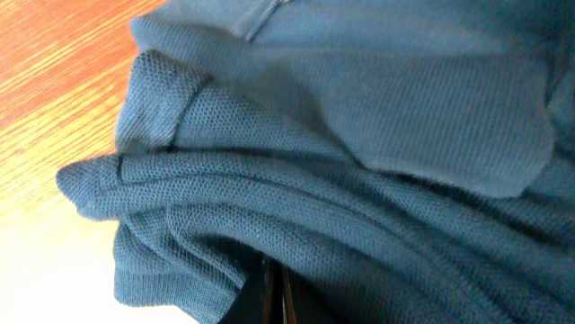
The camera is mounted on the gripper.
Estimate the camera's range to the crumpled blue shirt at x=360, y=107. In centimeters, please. 9.5 centimetres from the camera.
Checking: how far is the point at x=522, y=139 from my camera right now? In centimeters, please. 8.2 centimetres from the camera.
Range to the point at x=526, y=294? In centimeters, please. 7.6 centimetres from the camera.
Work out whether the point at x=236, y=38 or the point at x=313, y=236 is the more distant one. The point at x=236, y=38 lies farther out.
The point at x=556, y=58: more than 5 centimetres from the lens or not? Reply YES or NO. YES.
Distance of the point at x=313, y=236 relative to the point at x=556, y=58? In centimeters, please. Looks like 9.9 centimetres.
